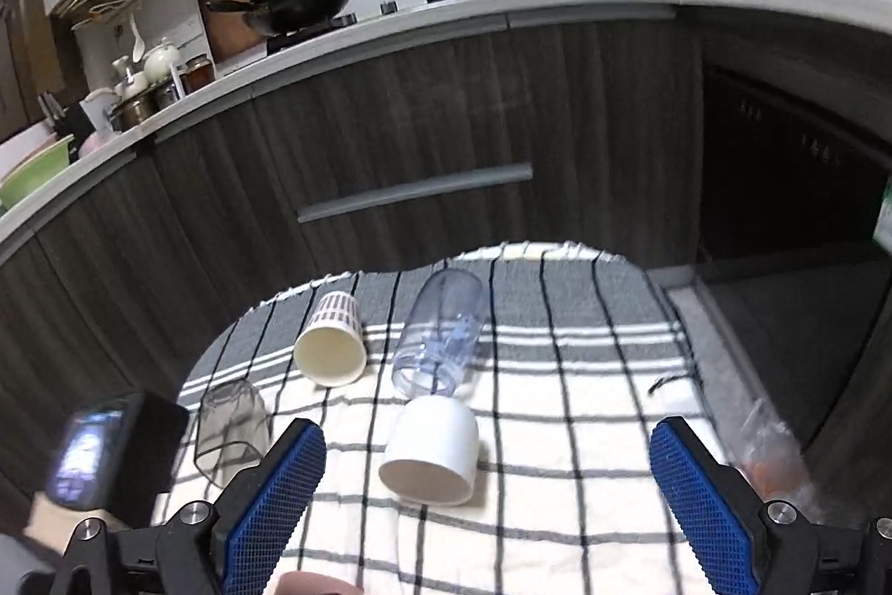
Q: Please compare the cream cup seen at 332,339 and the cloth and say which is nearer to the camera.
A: The cloth.
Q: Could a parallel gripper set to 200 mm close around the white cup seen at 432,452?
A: Yep.
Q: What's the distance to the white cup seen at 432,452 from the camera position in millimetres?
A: It's about 269 mm away.
